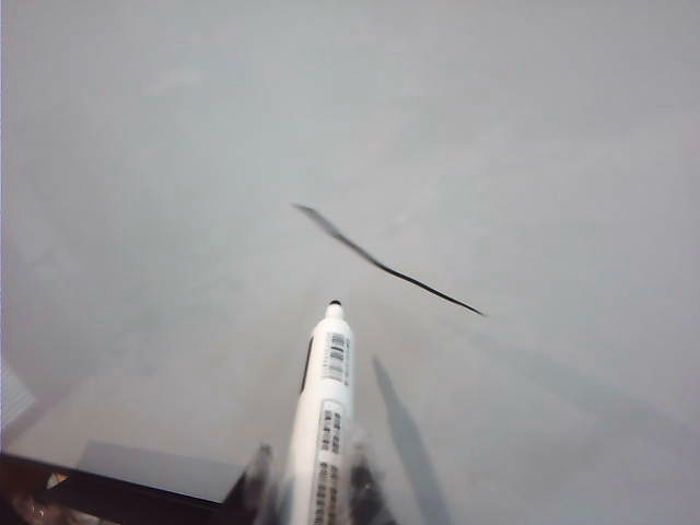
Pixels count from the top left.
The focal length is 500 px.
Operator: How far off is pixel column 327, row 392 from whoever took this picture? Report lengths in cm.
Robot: Approximately 12.3 centimeters.
